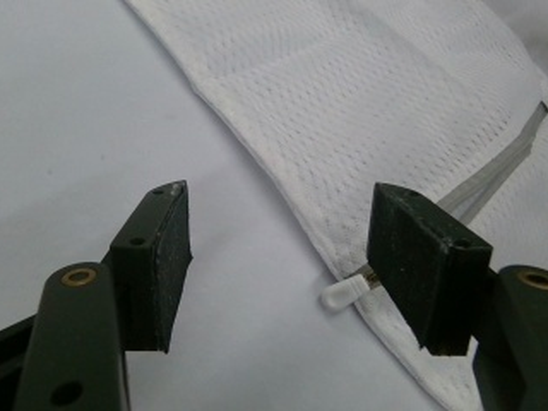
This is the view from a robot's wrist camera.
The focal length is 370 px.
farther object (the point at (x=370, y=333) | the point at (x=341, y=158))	the point at (x=341, y=158)
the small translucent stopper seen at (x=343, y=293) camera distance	168 mm
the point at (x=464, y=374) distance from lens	174 mm
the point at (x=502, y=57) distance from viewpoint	316 mm
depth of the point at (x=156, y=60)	180 mm
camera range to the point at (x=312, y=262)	170 mm
